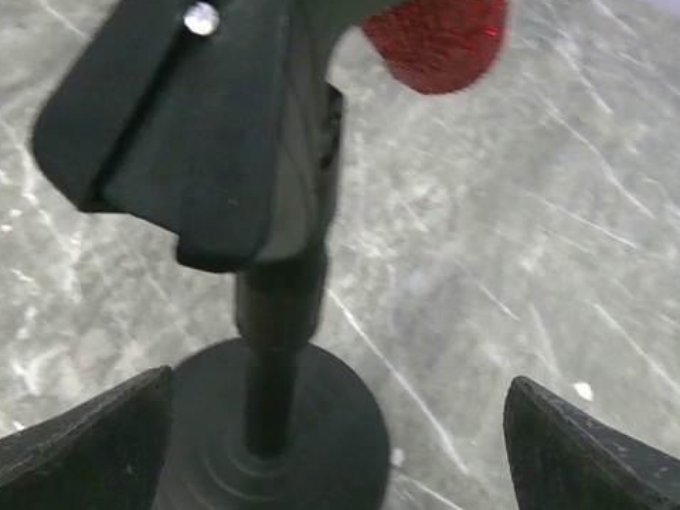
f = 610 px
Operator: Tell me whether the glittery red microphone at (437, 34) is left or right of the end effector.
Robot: Right for the glittery red microphone at (437, 34).
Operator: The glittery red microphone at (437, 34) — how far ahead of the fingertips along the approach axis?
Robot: 6.9 cm from the fingertips.
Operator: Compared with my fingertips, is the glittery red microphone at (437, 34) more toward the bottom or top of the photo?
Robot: The glittery red microphone at (437, 34) is closer to the top edge than the fingertips.
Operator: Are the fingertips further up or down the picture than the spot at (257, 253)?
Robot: The fingertips are further down in the picture.
